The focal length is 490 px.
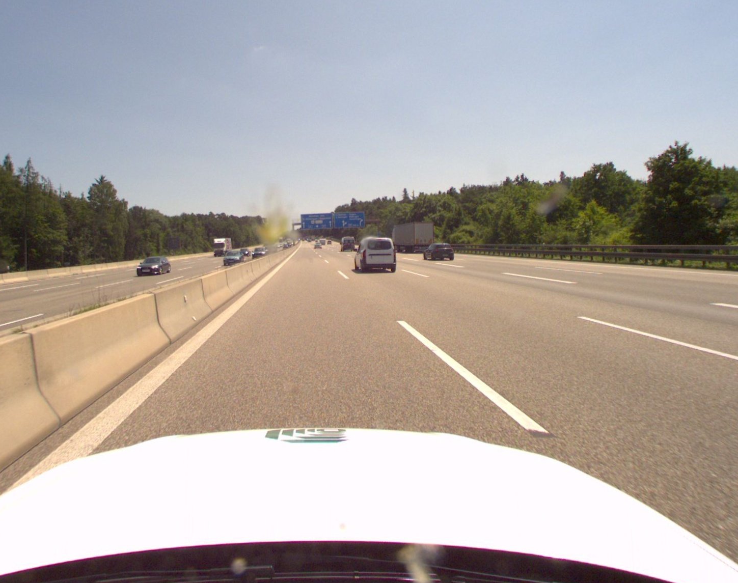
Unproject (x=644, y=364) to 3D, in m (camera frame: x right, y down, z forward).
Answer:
(3.17, 0.81, 6.50)

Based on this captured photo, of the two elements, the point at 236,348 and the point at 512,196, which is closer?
the point at 236,348

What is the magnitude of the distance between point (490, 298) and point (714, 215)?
96.4 feet

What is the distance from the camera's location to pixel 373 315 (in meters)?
10.7

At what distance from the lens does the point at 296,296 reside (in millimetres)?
14385

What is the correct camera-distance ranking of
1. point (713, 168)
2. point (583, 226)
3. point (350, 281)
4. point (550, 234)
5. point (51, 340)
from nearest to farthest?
point (51, 340) < point (350, 281) < point (713, 168) < point (583, 226) < point (550, 234)

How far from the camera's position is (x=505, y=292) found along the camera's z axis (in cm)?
1518

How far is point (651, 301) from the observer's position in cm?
1292

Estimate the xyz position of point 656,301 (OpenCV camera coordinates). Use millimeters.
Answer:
(6644, 154, 12921)

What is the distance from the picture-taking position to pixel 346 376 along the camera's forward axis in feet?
19.2

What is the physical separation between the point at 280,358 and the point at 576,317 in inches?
246

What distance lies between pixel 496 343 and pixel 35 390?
19.7 feet

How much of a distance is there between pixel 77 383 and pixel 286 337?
150 inches

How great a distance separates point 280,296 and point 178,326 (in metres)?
6.33

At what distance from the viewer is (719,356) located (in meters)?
7.01

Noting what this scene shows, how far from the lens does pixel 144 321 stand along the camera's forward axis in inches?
267

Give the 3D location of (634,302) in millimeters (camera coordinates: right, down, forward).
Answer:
(6012, 186, 12592)

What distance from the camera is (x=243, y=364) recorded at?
6371 mm

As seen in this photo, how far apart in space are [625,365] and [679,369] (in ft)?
1.73

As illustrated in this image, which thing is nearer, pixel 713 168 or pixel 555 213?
pixel 713 168

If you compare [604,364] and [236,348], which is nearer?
[604,364]

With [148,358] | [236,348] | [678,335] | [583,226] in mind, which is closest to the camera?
[148,358]

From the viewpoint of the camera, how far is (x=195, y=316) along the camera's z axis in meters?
9.36
